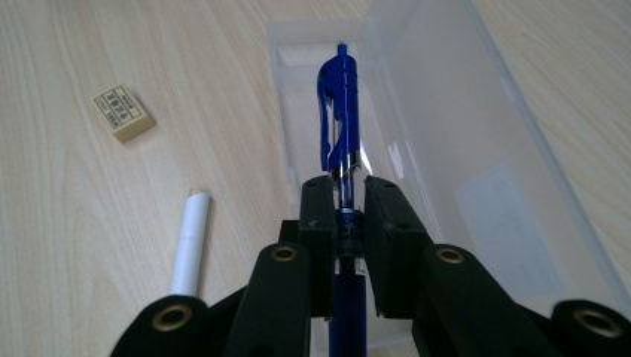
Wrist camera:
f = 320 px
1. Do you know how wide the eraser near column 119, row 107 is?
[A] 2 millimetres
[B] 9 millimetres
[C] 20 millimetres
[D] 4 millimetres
[C]
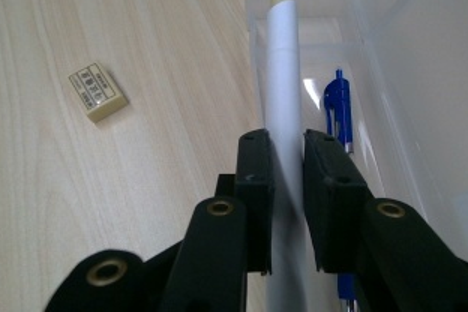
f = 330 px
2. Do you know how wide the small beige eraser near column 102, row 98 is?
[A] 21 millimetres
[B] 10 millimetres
[A]
